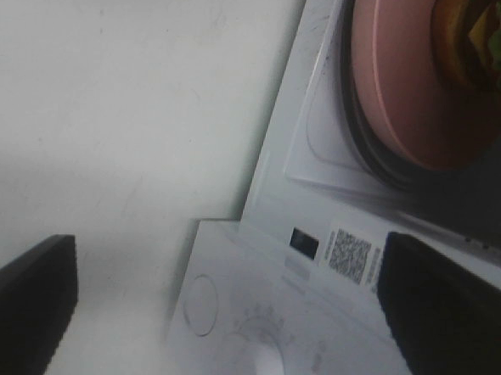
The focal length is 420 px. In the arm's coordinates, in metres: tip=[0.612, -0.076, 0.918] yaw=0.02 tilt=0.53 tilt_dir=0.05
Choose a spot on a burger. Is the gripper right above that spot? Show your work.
Burger: pixel (465, 18)
Where the gripper would land: (82, 124)
Offset right in the image ≈ 0.235 m
Offset up in the image ≈ 0.061 m
Image right, in the arm's axes = (cos(yaw), sin(yaw)) = (cos(0.02), sin(0.02)) = (1.000, 0.020)
Image up, in the arm's axes = (-sin(yaw), cos(yaw)) = (-0.020, 1.000)
Move = offset right × image right + offset up × image up = 0.235 × (1.000, 0.020) + 0.061 × (-0.020, 1.000) = (0.234, 0.066) m
Goal = tip + move = (0.612, -0.076) + (0.234, 0.066) = (0.846, -0.010) m
Distance to move = √(0.234² + 0.066²) = 0.243 m
Lined up (within 0.02 m)? 0.243 ≥ 0.02, so no
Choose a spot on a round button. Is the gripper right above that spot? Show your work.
Round button: pixel (201, 300)
Where the gripper would land: (82, 124)
Offset right in the image ≈ 0.051 m
Offset up in the image ≈ -0.111 m
Image right, in the arm's axes = (cos(yaw), sin(yaw)) = (cos(0.02), sin(0.02)) = (1.000, 0.020)
Image up, in the arm's axes = (-sin(yaw), cos(yaw)) = (-0.020, 1.000)
Move = offset right × image right + offset up × image up = 0.051 × (1.000, 0.020) + (-0.111) × (-0.020, 1.000) = (0.053, -0.110) m
Goal = tip + move = (0.612, -0.076) + (0.053, -0.110) = (0.665, -0.186) m
Distance to move = √(0.053² + (-0.110)²) = 0.122 m
Lined up (within 0.02 m)? 0.122 ≥ 0.02, so no
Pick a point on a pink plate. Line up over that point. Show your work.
Pink plate: pixel (439, 131)
Where the gripper would land: (82, 124)
Offset right in the image ≈ 0.238 m
Offset up in the image ≈ -0.018 m
Image right, in the arm's axes = (cos(yaw), sin(yaw)) = (cos(0.02), sin(0.02)) = (1.000, 0.020)
Image up, in the arm's axes = (-sin(yaw), cos(yaw)) = (-0.020, 1.000)
Move = offset right × image right + offset up × image up = 0.238 × (1.000, 0.020) + (-0.018) × (-0.020, 1.000) = (0.238, -0.013) m
Goal = tip + move = (0.612, -0.076) + (0.238, -0.013) = (0.850, -0.089) m
Distance to move = √(0.238² + (-0.013)²) = 0.238 m
Lined up before the move (within 0.02 m)? 0.238 ≥ 0.02, so no
